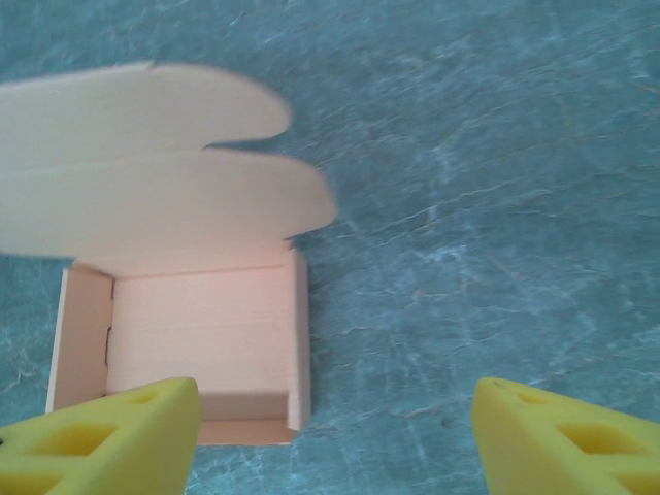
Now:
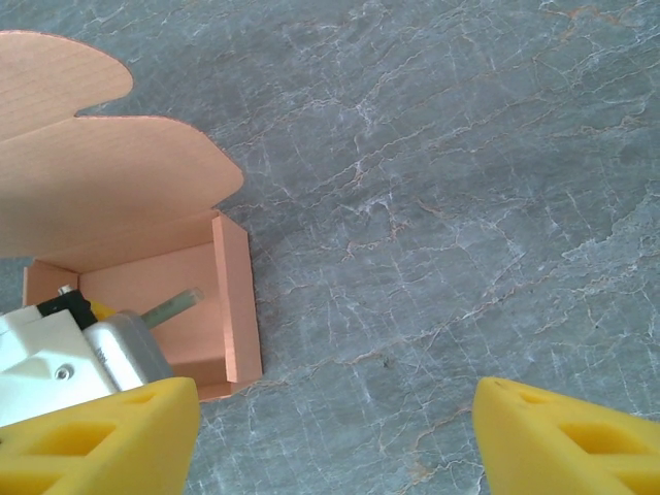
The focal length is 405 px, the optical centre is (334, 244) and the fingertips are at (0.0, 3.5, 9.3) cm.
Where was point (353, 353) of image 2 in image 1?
[410, 405]
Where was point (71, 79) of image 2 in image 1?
[221, 115]
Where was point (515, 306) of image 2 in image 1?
[581, 381]
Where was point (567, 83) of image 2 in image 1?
[653, 161]
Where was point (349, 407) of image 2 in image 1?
[400, 462]
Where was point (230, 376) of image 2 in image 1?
[291, 418]
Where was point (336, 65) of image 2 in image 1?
[417, 102]
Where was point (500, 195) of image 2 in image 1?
[576, 265]
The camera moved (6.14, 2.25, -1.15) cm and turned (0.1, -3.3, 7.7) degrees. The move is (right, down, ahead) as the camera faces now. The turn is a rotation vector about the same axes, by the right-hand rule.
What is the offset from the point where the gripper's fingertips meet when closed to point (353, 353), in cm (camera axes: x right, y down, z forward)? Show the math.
Same point in image 1: (410, 405)
Lens distortion: small
Without the rotation = (410, 405) rotated by (-0.1, 3.3, -7.7) degrees = (456, 395)
Parallax in x = 456 - 353 = 103 px
Pixels from centre = 456 - 334 = 122 px
Depth = (focal length * move right - pixels from centre * move ahead) / parallax = (405 * 6.14 - 122 * (-1.15)) / 103 = (2486.7 - (-140.3)) / 103 = 2627 / 103 = 25.5 cm
Right of the camera = (x - centre x) * depth / focal length = (353 - 334) * 25.5 / 405 = 1.2 cm
Down from the camera = (y - centre y) * depth / focal length = (353 - 244) * 25.5 / 405 = 6.9 cm
Offset = (right, down, depth) - fingertips = (1.2, 6.9, 25.5) - (0.0, 3.5, 9.3) = (1.2, 3.4, 16.2) cm
If I closed now, would that point be between the fingertips? no
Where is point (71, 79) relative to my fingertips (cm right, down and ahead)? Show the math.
Same point in image 1: (221, 115)
Lens distortion: small
Without the rotation = (221, 115) rotated by (-0.1, 3.3, -7.7) degrees = (230, 132)
Parallax in x = 230 - 71 = 159 px
Pixels from centre = 230 - 334 = -104 px
Depth = (focal length * move right - pixels from centre * move ahead) / parallax = (405 * 6.14 - (-104) * (-1.15)) / 159 = (2486.7 - 119.6) / 159 = 2367.1 / 159 = 14.9 cm
Right of the camera = (x - centre x) * depth / focal length = (71 - 334) * 14.9 / 405 = -9.7 cm
Down from the camera = (y - centre y) * depth / focal length = (79 - 244) * 14.9 / 405 = -6.1 cm
Offset = (right, down, depth) - fingertips = (-9.7, -6.1, 14.9) - (0.0, 3.5, 9.3) = (-9.7, -9.6, 5.6) cm
If I closed now, would that point be between the fingertips? no
